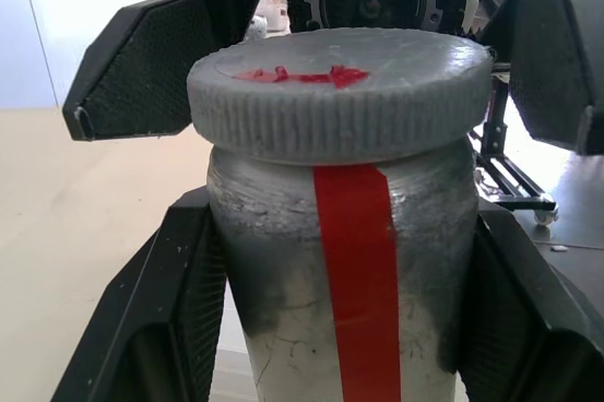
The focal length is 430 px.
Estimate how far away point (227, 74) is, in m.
0.064
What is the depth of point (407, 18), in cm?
12.3
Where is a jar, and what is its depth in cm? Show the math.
Position in the image: (276, 343)
Edges: (217, 228), (475, 228)
Apparent span = 475 - 217 = 258 px
Real span ≈ 4.1 cm
Depth = focal length · real span / apparent span = 430 · 4.1 / 258 = 6.8 cm
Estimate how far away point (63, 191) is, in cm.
43.6
